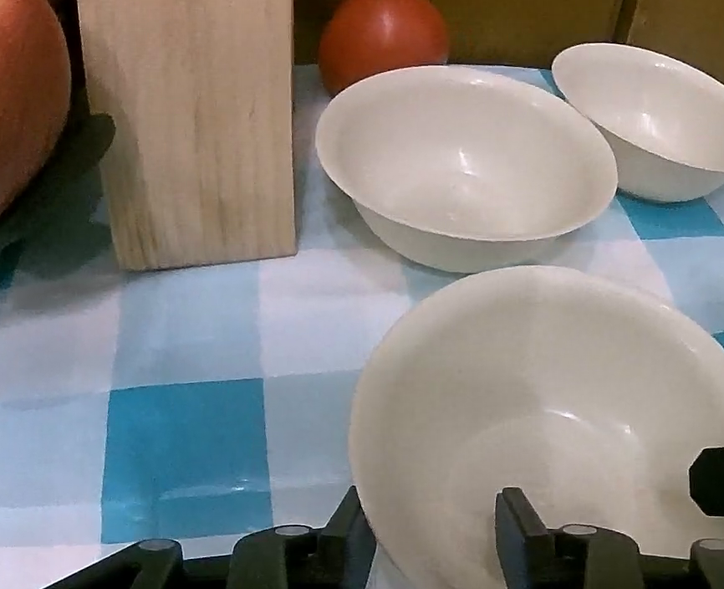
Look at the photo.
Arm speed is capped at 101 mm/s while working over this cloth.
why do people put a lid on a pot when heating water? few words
so it boils faster

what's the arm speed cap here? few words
101 mm/s

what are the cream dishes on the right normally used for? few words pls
holding or serving food

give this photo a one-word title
Bowls

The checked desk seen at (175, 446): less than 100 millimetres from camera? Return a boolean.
false

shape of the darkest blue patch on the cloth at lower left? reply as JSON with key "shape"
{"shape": "square"}

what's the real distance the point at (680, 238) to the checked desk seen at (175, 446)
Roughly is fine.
237 millimetres

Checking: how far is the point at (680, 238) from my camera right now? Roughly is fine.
268 millimetres

